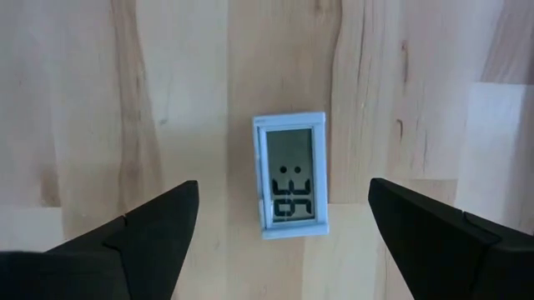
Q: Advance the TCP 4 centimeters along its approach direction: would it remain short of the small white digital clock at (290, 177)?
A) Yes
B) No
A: B
